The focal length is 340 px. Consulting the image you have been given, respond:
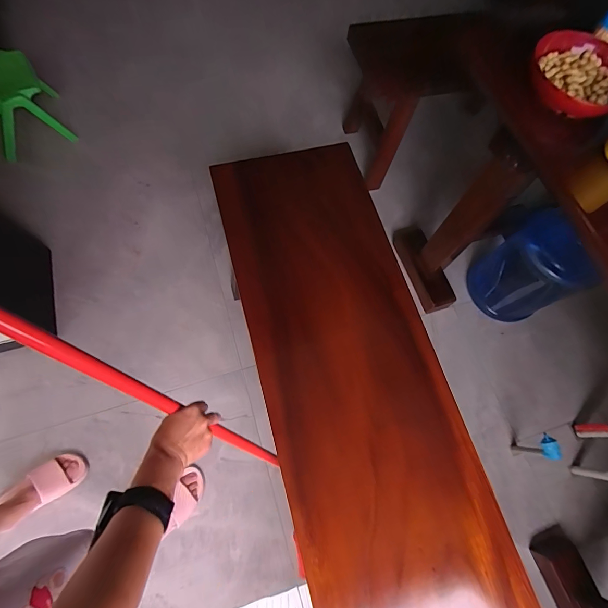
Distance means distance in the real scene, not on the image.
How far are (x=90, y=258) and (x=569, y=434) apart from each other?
6.023 ft

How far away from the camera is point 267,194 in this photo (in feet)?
3.057

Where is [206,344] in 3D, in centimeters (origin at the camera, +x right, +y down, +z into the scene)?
(-35.1, 14.2, 122.0)

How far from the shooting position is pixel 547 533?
1008 mm

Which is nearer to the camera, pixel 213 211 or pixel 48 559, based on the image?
pixel 48 559

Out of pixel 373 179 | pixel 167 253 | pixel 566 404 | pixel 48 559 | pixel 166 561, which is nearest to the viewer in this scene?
pixel 48 559

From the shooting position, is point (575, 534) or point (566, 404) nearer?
point (575, 534)

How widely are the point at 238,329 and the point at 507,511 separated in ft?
3.403

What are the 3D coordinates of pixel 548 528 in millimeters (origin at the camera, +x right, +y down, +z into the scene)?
(733, 672, 1020)

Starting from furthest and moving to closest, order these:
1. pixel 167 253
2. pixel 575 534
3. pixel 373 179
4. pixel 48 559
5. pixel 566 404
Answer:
pixel 373 179 → pixel 167 253 → pixel 566 404 → pixel 575 534 → pixel 48 559

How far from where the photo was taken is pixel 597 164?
2.031ft

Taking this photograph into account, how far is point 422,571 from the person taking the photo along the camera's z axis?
0.603 metres

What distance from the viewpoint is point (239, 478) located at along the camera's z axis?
1018mm

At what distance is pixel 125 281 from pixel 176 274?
0.189 metres

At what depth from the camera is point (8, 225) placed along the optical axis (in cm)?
101.4

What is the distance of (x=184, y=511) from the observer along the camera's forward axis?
96.9 centimetres

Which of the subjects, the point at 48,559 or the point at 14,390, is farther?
the point at 14,390

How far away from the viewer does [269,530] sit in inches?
38.04

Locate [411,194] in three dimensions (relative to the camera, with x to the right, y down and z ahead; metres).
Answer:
(0.537, -0.550, 1.695)

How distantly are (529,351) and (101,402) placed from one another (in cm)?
147.8

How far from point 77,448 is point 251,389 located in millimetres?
539

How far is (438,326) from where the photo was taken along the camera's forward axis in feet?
4.144

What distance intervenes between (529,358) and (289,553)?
3.351ft
